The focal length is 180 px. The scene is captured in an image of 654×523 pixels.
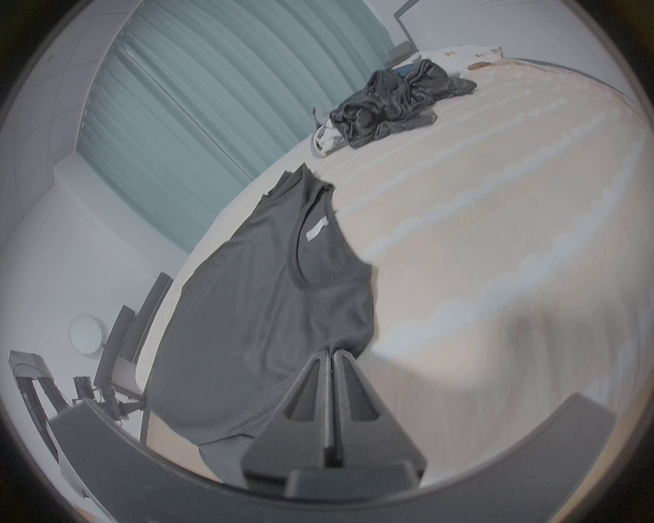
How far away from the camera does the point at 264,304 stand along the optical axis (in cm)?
18.1

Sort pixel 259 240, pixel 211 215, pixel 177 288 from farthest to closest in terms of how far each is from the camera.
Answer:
pixel 211 215 → pixel 177 288 → pixel 259 240

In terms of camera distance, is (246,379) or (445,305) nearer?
(445,305)

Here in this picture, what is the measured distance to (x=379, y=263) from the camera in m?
0.131

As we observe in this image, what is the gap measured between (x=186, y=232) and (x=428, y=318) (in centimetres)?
279.1

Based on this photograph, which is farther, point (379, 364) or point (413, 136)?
point (413, 136)

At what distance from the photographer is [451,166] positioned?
141 millimetres

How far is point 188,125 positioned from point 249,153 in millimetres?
695

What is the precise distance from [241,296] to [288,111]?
5.247 feet

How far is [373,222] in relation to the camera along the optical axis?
0.528ft

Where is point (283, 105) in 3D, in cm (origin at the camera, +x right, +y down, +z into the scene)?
(-35.0, -126.6, 112.8)

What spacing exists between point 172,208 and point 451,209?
2.644 metres

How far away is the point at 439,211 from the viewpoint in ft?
0.402

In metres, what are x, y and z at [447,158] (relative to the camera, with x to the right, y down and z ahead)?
(0.129, -0.109, 0.150)

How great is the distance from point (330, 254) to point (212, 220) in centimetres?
229.9

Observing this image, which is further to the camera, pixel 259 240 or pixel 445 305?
pixel 259 240

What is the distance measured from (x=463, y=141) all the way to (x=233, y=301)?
1.191ft

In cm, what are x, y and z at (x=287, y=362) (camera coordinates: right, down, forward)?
(-3.0, 7.7, 12.2)

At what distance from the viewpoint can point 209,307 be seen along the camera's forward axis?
11.01 inches

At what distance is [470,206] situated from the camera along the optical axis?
0.107m

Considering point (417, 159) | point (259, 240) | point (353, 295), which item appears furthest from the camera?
point (259, 240)

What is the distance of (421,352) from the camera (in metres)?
0.079

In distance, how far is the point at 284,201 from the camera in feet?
1.081
